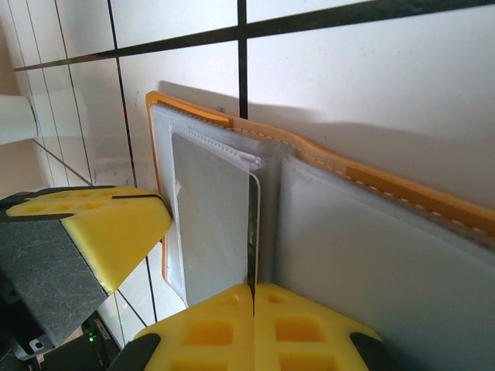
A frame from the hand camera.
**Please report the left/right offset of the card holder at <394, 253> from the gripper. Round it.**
It comes to 3 centimetres right.

